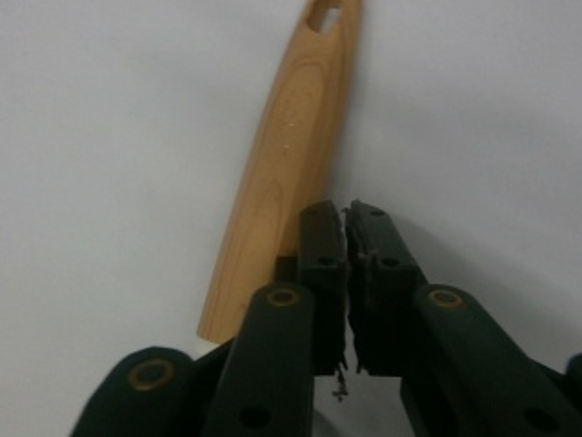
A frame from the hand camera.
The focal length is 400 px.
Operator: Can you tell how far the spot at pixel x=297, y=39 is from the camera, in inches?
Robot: about 4.4 inches
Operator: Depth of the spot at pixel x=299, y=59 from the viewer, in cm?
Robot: about 10.8 centimetres
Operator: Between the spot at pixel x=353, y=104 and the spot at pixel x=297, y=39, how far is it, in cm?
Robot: about 2.9 centimetres
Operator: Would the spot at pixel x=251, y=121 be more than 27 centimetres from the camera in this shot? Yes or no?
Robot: no
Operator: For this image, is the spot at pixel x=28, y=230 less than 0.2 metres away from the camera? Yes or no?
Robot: yes
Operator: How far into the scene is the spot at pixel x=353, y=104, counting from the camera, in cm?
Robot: about 12.9 centimetres
